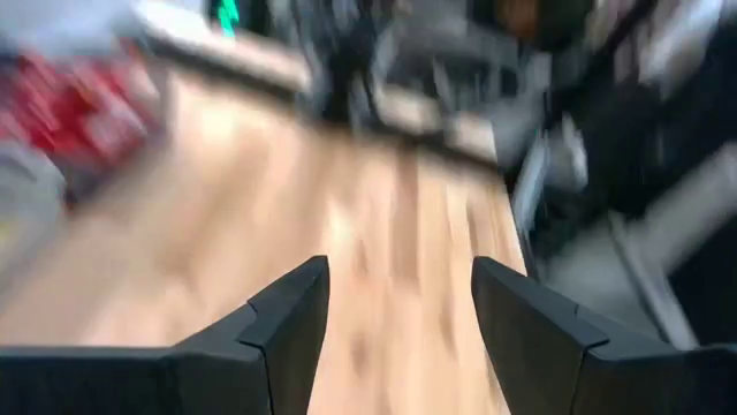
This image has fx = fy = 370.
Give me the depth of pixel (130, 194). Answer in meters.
0.447

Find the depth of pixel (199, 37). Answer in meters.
0.719

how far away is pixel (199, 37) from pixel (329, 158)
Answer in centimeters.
37.7

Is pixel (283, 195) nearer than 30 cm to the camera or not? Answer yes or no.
no

